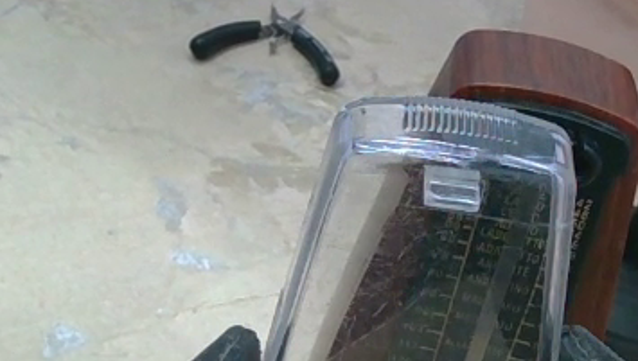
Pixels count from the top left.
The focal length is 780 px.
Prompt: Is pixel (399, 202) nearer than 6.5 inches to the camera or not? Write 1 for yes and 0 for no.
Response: 1

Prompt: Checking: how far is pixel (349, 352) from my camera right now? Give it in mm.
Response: 126

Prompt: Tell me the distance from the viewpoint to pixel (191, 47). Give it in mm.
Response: 505

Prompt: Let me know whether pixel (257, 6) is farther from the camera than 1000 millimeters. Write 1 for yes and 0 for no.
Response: 0

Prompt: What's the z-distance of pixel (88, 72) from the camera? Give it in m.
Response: 0.484

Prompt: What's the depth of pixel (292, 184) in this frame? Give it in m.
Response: 0.425

